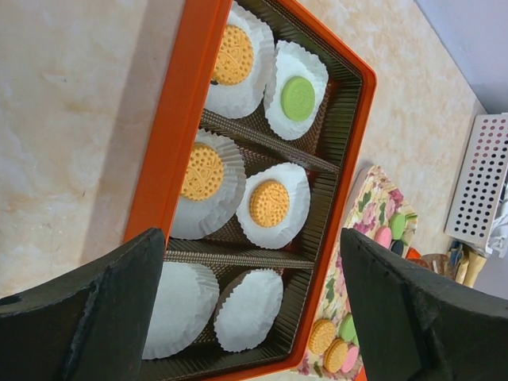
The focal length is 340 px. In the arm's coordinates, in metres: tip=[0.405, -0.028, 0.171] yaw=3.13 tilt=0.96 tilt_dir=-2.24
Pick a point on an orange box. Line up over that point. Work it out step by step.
Orange box: at (295, 25)
Going straight down, the gripper lands at: (120, 191)
Gap right in the image ≈ 0.139 m
Gap up in the image ≈ 0.136 m
Image right, in the arm's axes = (cos(yaw), sin(yaw)) = (cos(3.13), sin(3.13)) = (-1.000, 0.012)
Image up, in the arm's axes = (-sin(yaw), cos(yaw)) = (-0.012, -1.000)
Move = gap right * image right + gap up * image up = 0.139 * (-1.000, 0.012) + 0.136 * (-0.012, -1.000) = (-0.141, -0.134) m
Goal = tip + move = (0.405, -0.028) + (-0.141, -0.134) = (0.264, -0.162) m
Length of the move = sqrt((-0.141)^2 + (-0.134)^2) = 0.195 m
Lined up to begin with (within 0.02 m)? 0.195 >= 0.02, so no
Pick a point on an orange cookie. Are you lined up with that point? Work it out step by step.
Orange cookie: at (323, 332)
Going straight down, the gripper lands at: (120, 191)
Gap right in the image ≈ 0.258 m
Gap up in the image ≈ -0.220 m
Image right, in the arm's axes = (cos(yaw), sin(yaw)) = (cos(3.13), sin(3.13)) = (-1.000, 0.012)
Image up, in the arm's axes = (-sin(yaw), cos(yaw)) = (-0.012, -1.000)
Move = gap right * image right + gap up * image up = 0.258 * (-1.000, 0.012) + (-0.220) * (-0.012, -1.000) = (-0.255, 0.223) m
Goal = tip + move = (0.405, -0.028) + (-0.255, 0.223) = (0.150, 0.195) m
Length of the move = sqrt((-0.255)^2 + 0.223^2) = 0.339 m
Lined up (within 0.02 m)? 0.339 >= 0.02, so no
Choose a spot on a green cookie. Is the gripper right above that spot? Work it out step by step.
Green cookie: at (298, 95)
Going straight down, the gripper lands at: (120, 191)
Gap right in the image ≈ 0.182 m
Gap up in the image ≈ 0.083 m
Image right, in the arm's axes = (cos(yaw), sin(yaw)) = (cos(3.13), sin(3.13)) = (-1.000, 0.012)
Image up, in the arm's axes = (-sin(yaw), cos(yaw)) = (-0.012, -1.000)
Move = gap right * image right + gap up * image up = 0.182 * (-1.000, 0.012) + 0.083 * (-0.012, -1.000) = (-0.183, -0.081) m
Goal = tip + move = (0.405, -0.028) + (-0.183, -0.081) = (0.222, -0.109) m
Length of the move = sqrt((-0.183)^2 + (-0.081)^2) = 0.200 m
Lined up (within 0.02 m)? 0.200 >= 0.02, so no
